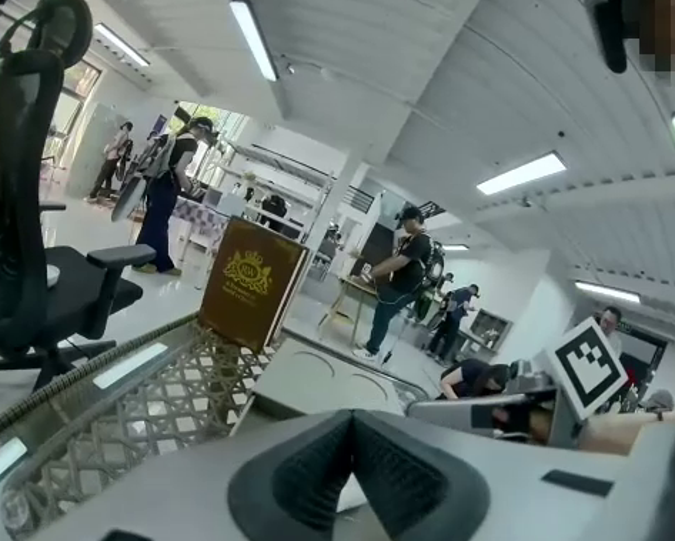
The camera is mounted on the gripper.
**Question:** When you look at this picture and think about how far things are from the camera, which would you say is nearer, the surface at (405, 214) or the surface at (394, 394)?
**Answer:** surface at (394, 394)

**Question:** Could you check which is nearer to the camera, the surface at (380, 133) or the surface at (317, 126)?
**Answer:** surface at (380, 133)

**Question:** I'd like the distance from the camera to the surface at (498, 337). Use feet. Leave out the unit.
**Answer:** 10.0

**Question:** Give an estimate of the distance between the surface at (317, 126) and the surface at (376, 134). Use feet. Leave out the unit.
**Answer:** 3.5

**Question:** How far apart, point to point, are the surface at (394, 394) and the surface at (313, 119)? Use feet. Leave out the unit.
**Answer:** 13.6

